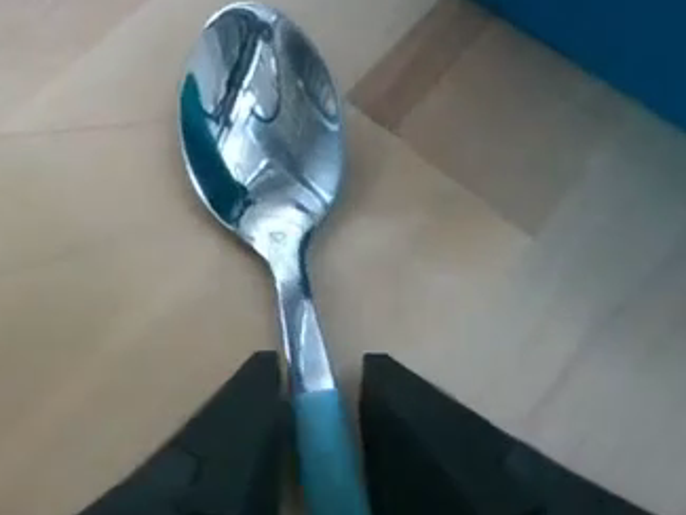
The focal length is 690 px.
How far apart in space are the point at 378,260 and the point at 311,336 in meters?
0.015

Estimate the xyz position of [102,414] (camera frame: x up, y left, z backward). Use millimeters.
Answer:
(-21, 32, -88)

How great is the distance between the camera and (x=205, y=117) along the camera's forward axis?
0.325 feet

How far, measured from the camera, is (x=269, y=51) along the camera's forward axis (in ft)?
0.330

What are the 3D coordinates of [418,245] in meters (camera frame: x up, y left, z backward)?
(0.002, -0.010, -0.100)

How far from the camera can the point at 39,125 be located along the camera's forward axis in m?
0.099

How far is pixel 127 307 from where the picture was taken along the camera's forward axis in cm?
9.0

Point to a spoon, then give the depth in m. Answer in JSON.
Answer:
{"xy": [258, 83], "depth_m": 0.100}

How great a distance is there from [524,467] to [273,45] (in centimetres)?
6.7

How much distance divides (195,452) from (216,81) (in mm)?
56

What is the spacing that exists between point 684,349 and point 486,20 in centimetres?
5.9

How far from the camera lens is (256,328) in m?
0.092

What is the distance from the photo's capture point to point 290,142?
0.323 ft

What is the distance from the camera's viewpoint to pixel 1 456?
85 millimetres

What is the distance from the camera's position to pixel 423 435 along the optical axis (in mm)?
78

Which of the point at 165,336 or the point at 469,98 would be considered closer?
the point at 165,336
